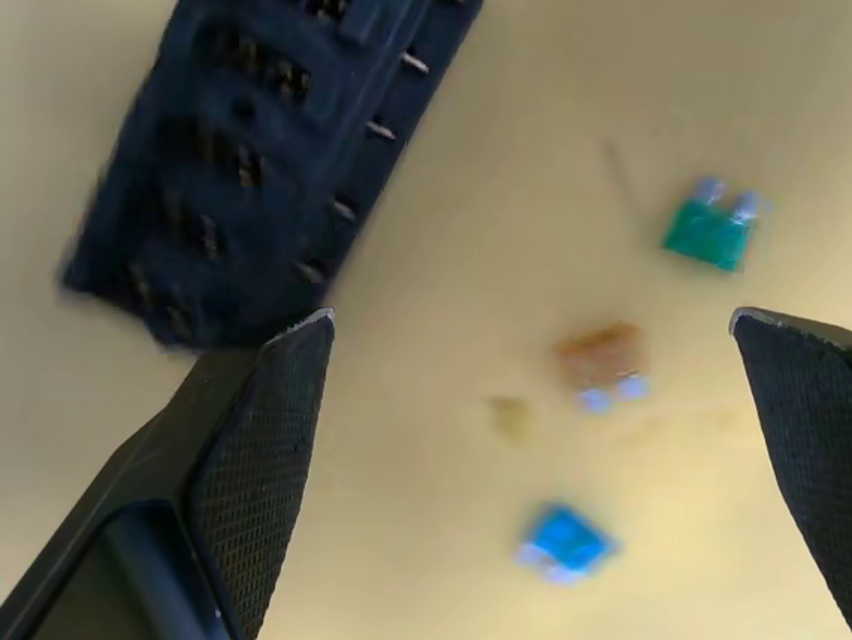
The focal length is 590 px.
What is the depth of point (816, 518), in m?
0.078
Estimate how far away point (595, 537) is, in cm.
13.6
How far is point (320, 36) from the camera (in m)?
0.094
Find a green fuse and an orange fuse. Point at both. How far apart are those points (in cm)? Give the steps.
Green fuse: at (713, 226), depth ≈ 12.6 cm
Orange fuse: at (601, 358), depth ≈ 13.0 cm
Offset across the image ≈ 3.7 cm
Depth offset = 13.0 - 12.6 = 0.4 cm
Straight-line distance = √(offset across the image² + depth offset²) = √(3.7² + 0.4²) = 3.7 cm
